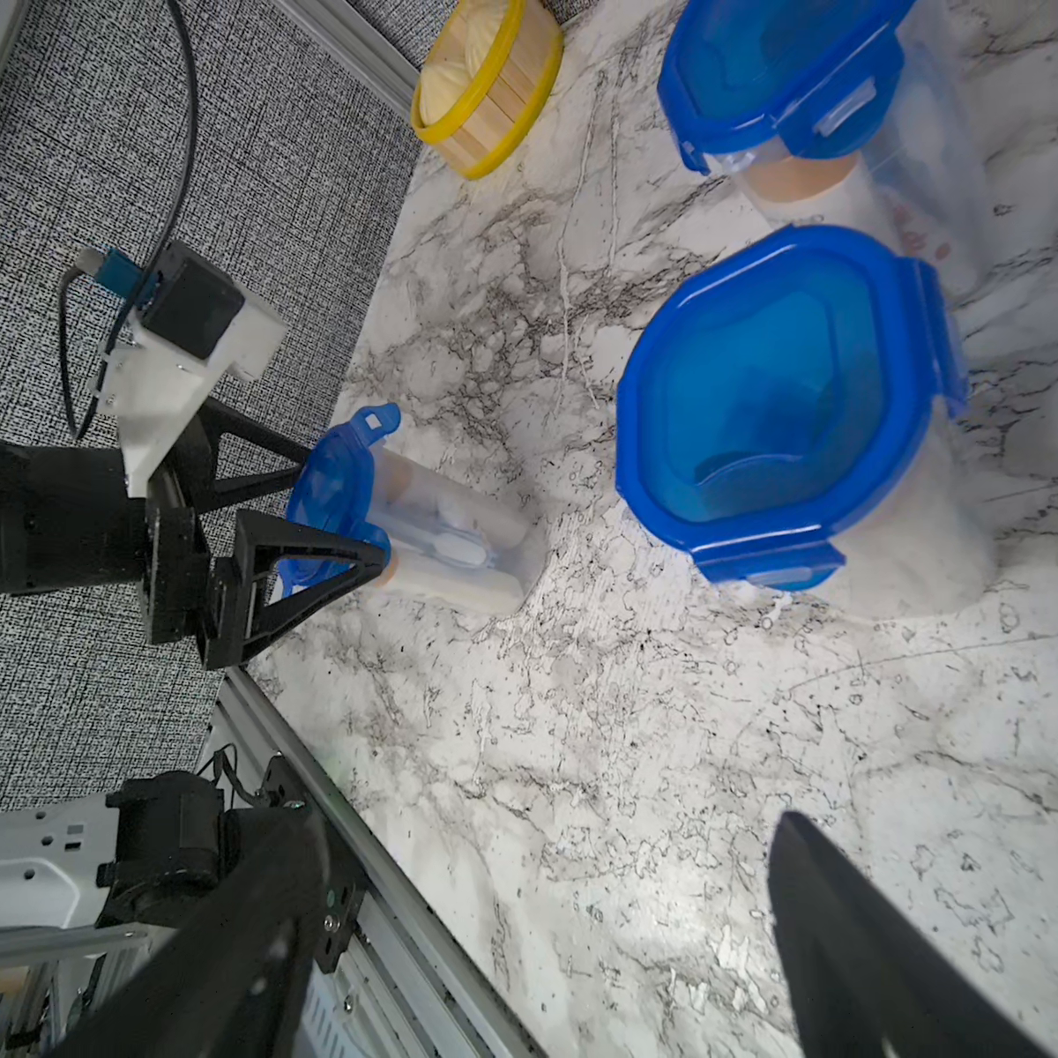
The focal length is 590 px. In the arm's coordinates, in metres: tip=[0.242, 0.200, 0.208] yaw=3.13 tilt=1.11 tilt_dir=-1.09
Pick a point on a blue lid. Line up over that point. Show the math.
Blue lid: pixel (791, 368)
Spot straight below the gripper: (908, 835)
Offset right in the picture ≈ 0.034 m, after correcting for the viewing angle (in raw pixels, the point is left of the landing spot)
Offset up in the picture ≈ 0.101 m
Picture right, in the arm's axes = (cos(yaw), sin(yaw)) = (cos(3.13), sin(3.13)) = (-1.000, 0.012)
Picture up, in the arm's axes = (-sin(yaw), cos(yaw)) = (-0.012, -1.000)
Move = offset right × picture right + offset up × picture up = 0.034 × (-1.000, 0.012) + 0.101 × (-0.012, -1.000) = (-0.035, -0.101) m
Target = tip + move = (0.242, 0.200) + (-0.035, -0.101) = (0.207, 0.099) m
Distance to move = √((-0.035)² + (-0.101)²) = 0.107 m
Lined up before the move (within 0.02 m)? 0.107 ≥ 0.02, so no
